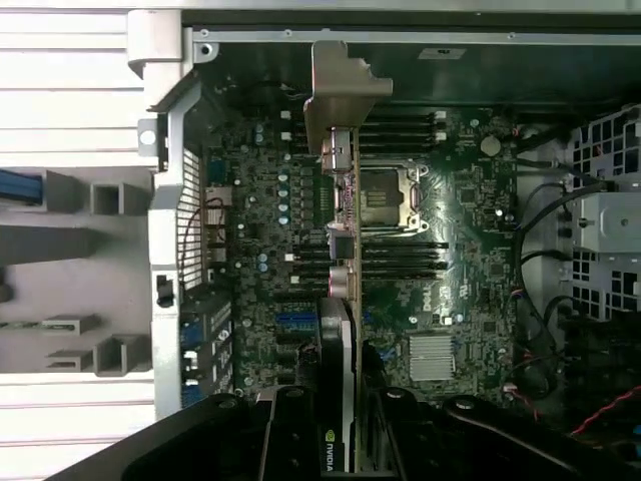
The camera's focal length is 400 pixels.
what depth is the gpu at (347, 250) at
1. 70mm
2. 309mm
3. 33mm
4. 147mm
4. 147mm
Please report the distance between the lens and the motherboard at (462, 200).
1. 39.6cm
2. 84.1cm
1. 39.6cm
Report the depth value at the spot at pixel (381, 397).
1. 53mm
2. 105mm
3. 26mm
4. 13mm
2. 105mm
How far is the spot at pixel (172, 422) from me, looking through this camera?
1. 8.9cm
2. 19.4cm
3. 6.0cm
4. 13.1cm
1. 8.9cm
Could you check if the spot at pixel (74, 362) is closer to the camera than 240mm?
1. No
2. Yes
1. No
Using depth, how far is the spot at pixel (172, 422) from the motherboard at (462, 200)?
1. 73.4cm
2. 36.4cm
2. 36.4cm
